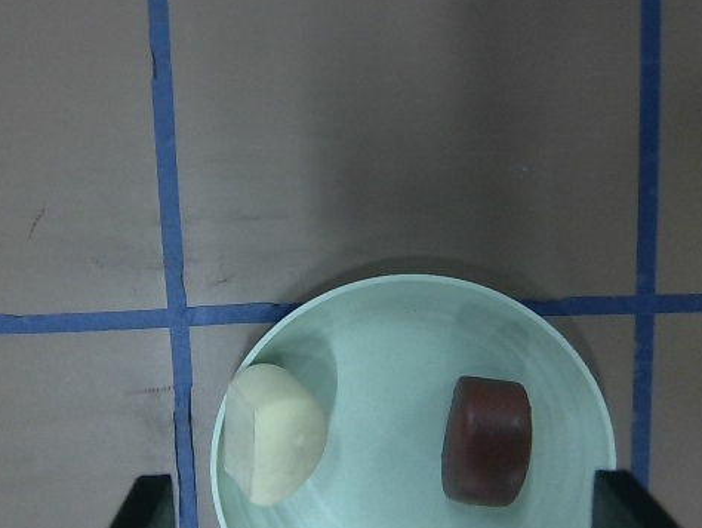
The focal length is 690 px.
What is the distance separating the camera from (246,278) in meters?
0.35

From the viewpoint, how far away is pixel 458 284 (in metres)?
0.33

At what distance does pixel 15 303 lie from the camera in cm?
34.9

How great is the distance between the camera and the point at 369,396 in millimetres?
358

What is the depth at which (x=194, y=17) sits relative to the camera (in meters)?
0.33

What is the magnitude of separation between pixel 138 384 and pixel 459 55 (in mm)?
234

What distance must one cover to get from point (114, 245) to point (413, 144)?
160 mm

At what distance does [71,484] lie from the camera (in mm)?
365

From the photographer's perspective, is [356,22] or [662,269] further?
[662,269]

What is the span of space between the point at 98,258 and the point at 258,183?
3.58 inches

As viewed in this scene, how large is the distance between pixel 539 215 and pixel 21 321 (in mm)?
271

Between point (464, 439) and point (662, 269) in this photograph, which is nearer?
point (464, 439)

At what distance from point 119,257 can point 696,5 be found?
31.1 cm

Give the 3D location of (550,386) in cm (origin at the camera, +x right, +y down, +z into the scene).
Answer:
(10.0, 6.2, 35.3)

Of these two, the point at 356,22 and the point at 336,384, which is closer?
the point at 356,22

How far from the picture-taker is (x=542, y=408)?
1.174ft

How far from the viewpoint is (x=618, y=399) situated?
0.36m

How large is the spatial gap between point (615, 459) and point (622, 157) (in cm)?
14.7

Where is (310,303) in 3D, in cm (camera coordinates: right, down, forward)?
(-1.9, 1.9, 32.6)

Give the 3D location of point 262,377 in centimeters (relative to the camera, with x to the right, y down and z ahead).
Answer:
(-4.1, 5.3, 32.1)

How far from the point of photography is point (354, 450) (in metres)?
0.36
